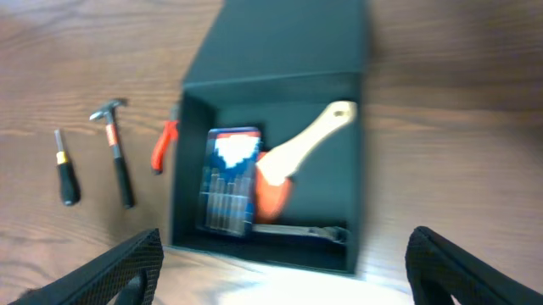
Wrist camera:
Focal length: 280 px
Input: After a 20 cm push forward along its pointing axis, is the end effector still shy of the black handle at x=125, y=186?
Output: yep
Input: How far across, left or right, is the black handle at x=125, y=186 from the jaws? I need it in cm. Count left as positive.
Output: 22.1
